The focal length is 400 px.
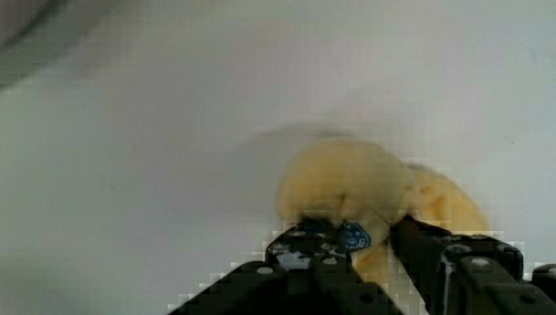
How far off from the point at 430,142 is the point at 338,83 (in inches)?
1.92

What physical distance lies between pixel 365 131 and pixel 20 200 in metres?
0.157

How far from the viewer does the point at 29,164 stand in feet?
0.598

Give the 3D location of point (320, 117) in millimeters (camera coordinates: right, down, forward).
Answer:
(16, -16, 183)

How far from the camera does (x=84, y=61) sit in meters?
0.185

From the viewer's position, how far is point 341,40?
18.4cm

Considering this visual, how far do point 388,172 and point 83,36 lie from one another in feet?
0.490

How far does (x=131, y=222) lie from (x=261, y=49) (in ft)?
0.318

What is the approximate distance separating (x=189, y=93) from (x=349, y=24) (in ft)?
0.260

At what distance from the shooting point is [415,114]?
0.182m

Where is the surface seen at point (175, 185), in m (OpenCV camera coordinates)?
(-0.049, 0.015, 0.182)

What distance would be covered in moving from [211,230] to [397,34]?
0.399ft

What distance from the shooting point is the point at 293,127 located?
18.3 cm

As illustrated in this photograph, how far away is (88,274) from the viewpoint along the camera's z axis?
0.178m

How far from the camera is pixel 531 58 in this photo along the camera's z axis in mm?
183

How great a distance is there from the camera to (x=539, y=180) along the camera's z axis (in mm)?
180

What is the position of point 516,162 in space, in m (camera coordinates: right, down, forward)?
(0.102, 0.004, 0.180)

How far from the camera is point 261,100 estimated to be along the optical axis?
184mm
